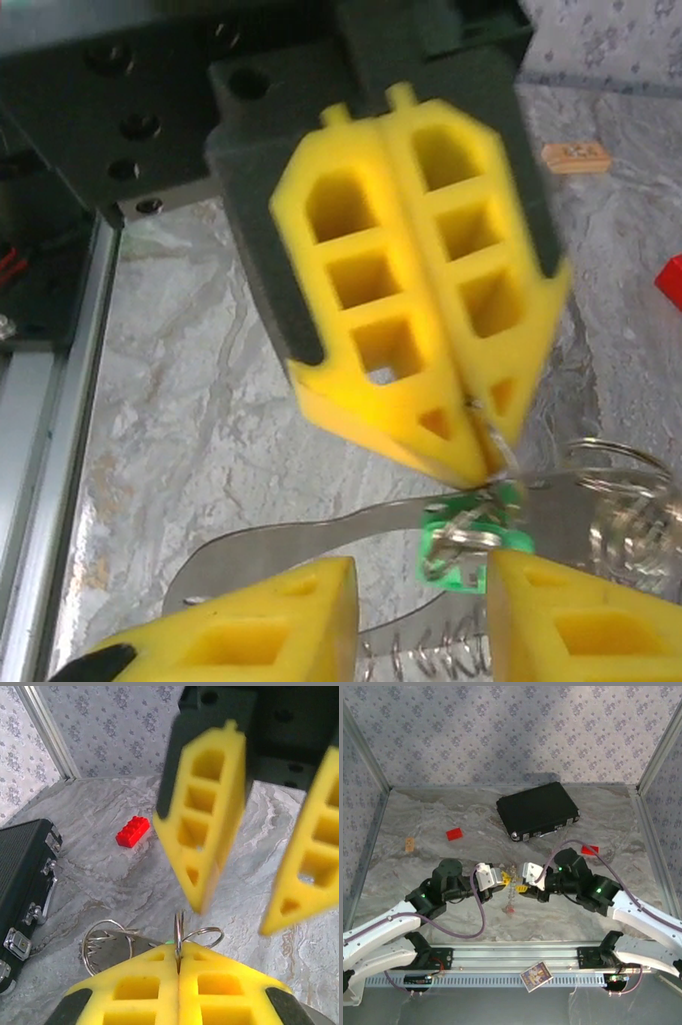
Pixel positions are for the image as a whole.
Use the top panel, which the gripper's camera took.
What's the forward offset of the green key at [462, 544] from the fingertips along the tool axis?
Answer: 1.2 cm
